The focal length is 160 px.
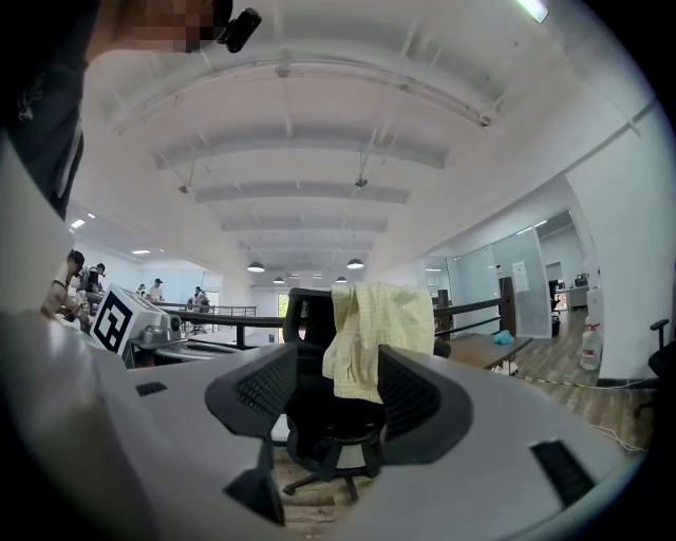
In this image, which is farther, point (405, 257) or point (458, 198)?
point (405, 257)

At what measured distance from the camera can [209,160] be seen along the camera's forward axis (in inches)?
87.03

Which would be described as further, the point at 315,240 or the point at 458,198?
the point at 315,240

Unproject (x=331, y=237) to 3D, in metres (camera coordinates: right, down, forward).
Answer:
(-0.232, -1.073, 5.298)

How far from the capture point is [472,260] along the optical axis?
3621 mm

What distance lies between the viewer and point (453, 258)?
421.6cm

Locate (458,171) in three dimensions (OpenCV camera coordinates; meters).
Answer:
(2.111, -1.702, 2.137)

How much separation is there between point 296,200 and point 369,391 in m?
4.150

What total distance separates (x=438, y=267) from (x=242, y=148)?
17.994ft

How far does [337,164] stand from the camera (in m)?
2.789

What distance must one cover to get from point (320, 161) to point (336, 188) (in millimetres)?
865

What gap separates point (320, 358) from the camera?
30.7 centimetres

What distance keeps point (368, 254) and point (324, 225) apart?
94.94 inches

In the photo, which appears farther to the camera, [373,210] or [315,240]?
[315,240]

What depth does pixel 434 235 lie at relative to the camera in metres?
3.055

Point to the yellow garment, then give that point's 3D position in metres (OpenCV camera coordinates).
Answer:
(372,337), at (0.043, 0.086, 0.189)

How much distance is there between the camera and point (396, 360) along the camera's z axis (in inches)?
3.30

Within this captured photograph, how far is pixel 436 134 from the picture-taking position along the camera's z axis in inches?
74.26
